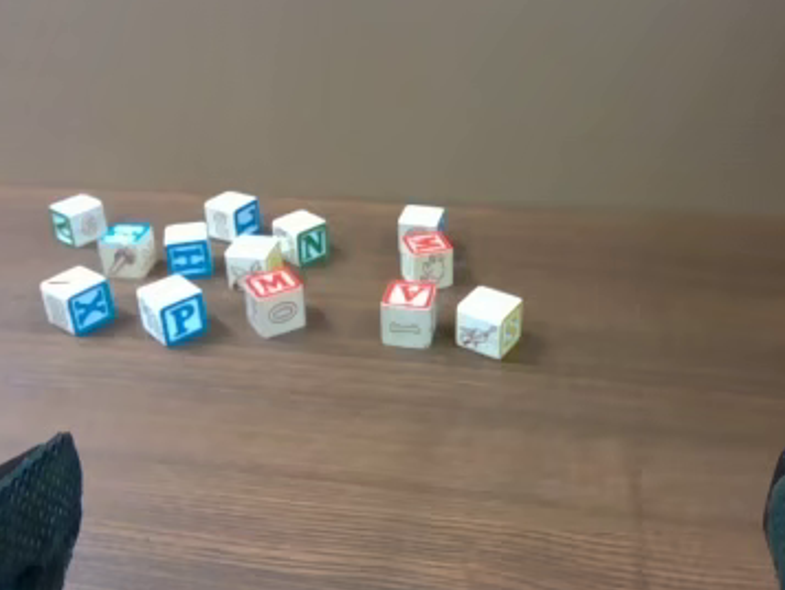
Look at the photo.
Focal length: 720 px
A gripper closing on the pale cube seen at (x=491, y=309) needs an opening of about 4.1cm.
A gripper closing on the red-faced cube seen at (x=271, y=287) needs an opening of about 3.4cm.
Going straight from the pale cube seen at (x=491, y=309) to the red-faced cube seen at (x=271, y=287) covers 13.8cm.
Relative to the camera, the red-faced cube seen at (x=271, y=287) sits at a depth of 44.7cm.
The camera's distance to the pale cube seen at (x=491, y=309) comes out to 42.8cm.
